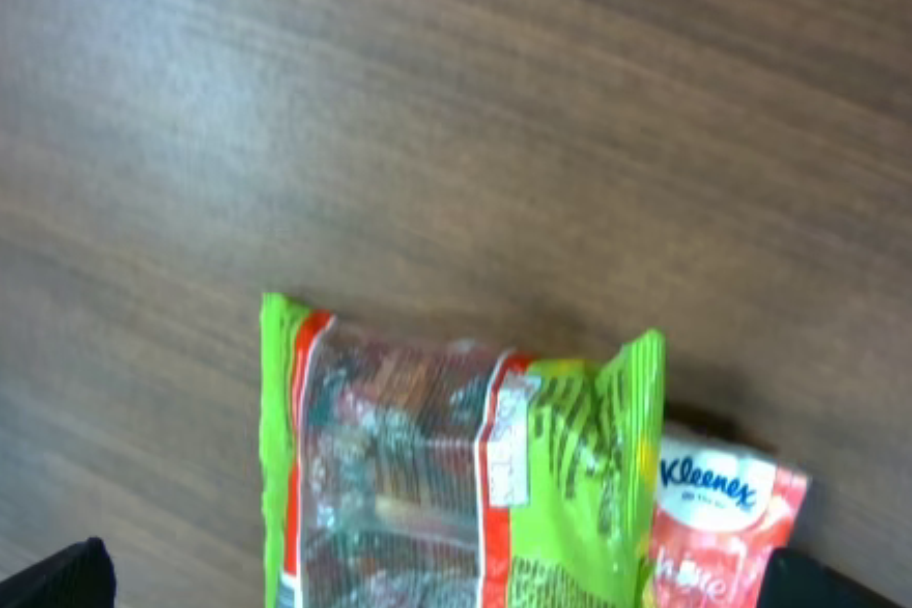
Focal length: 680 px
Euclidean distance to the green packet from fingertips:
10.5 cm.
